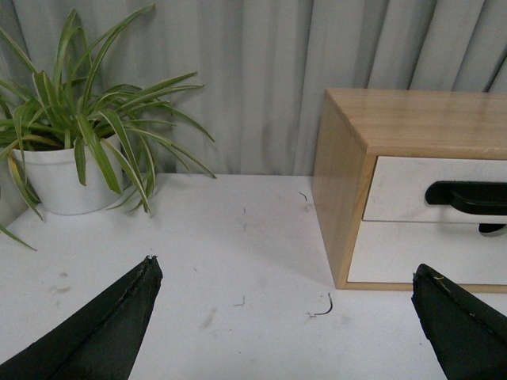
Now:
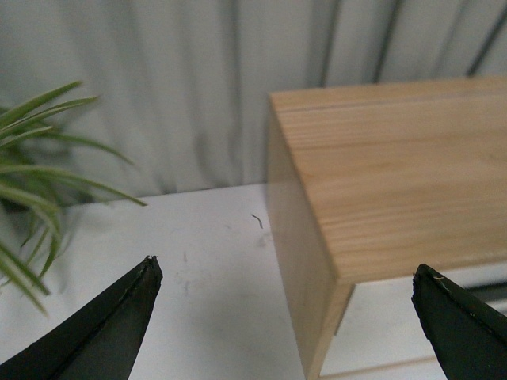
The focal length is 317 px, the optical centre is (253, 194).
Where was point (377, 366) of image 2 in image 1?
[396, 284]
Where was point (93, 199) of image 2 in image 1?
[176, 170]
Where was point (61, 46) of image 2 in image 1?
[190, 47]
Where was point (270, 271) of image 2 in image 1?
[312, 226]
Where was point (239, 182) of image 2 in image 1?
[290, 172]
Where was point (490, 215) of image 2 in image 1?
[476, 137]
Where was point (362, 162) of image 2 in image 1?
[389, 114]
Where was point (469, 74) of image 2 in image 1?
[484, 91]
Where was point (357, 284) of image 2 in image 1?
[381, 156]
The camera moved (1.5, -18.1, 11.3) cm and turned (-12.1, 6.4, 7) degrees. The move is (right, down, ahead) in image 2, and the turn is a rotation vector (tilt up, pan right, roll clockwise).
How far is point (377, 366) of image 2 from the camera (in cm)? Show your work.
Same point in image 1: (396, 284)
Lens distortion: small
Without the rotation = (396, 284) rotated by (12.1, -6.4, -7) degrees = (357, 198)
Shift in y = 198 − 366 = -168 px
Pixels from centre = 198 − 194 = 4 px
Depth = (focal length × move down − pixels from centre × move ahead) ÷ shift = (317 × (-18.1) − 4 × 11.3) ÷ (-168) = (-5737.7 − 45.2) ÷ (-168) = -5782.9 ÷ (-168) = 34.4 cm
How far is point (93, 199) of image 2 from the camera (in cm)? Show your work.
Same point in image 1: (176, 170)
Lens distortion: small
Without the rotation = (176, 170) rotated by (12.1, -6.4, -7) degrees = (127, 111)
Shift in y = 111 − 199 = -88 px
Pixels from centre = 111 − 194 = -83 px
Depth = (focal length × move down − pixels from centre × move ahead) ÷ shift = (317 × (-18.1) − (-83) × 11.3) ÷ (-88) = (-5737.7 − (-937.9)) ÷ (-88) = -4799.8 ÷ (-88) = 54.5 cm
